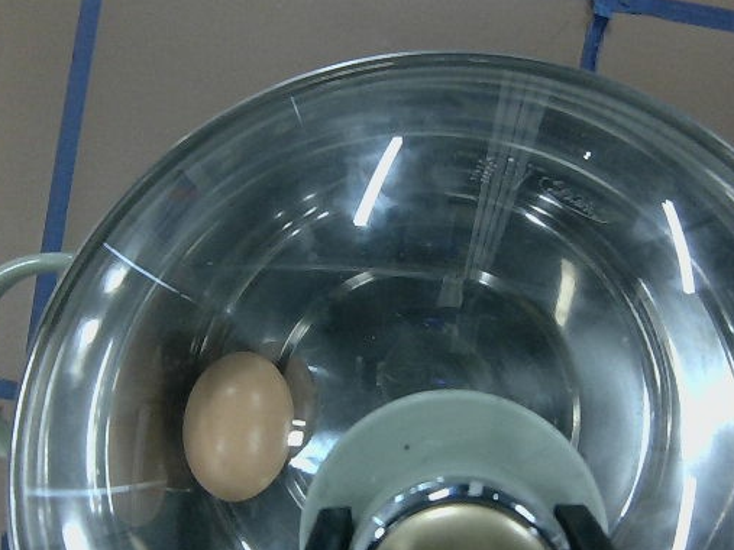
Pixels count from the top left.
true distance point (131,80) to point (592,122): 23.3 centimeters
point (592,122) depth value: 20.2 centimeters
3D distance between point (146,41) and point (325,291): 16.0 centimeters
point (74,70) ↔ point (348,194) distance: 18.1 centimeters
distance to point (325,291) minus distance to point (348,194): 3.8 centimeters
